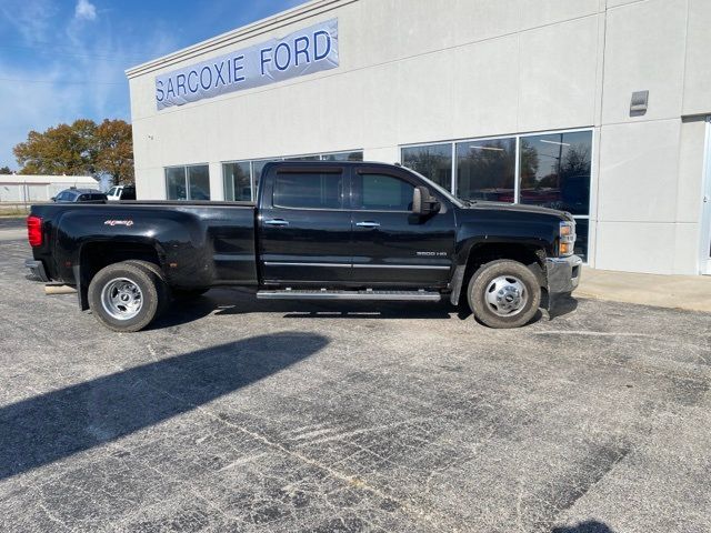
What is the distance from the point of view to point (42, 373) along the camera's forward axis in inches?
193

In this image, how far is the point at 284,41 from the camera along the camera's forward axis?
51.6ft

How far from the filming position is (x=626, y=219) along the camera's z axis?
9984 millimetres

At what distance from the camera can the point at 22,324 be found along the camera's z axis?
6.75 meters

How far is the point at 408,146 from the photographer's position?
13.2 metres

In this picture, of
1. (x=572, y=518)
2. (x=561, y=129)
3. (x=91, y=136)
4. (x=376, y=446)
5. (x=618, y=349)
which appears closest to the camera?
(x=572, y=518)

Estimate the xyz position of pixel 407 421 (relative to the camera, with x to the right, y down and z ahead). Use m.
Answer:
(0.38, 1.13, 3.82)

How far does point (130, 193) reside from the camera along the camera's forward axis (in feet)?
108

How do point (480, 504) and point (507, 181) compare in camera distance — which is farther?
point (507, 181)

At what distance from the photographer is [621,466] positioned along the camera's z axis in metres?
3.20

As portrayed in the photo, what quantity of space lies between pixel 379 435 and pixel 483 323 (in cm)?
319

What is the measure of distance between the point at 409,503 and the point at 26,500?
2088 millimetres

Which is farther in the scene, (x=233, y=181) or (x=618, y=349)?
(x=233, y=181)

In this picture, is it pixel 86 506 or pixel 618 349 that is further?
pixel 618 349

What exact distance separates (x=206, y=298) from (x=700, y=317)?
7058 millimetres

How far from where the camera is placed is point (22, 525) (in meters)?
2.66

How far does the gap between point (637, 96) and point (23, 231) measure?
25.0 meters

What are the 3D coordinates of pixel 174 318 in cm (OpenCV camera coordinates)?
(-241, 69, 704)

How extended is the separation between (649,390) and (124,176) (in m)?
81.8

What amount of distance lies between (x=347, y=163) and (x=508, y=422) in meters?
3.87

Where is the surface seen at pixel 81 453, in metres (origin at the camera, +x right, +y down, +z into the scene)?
(-1.77, 1.21, 3.40)

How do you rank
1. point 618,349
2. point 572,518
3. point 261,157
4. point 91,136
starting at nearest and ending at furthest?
point 572,518 < point 618,349 < point 261,157 < point 91,136

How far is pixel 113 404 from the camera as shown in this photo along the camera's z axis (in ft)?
13.7
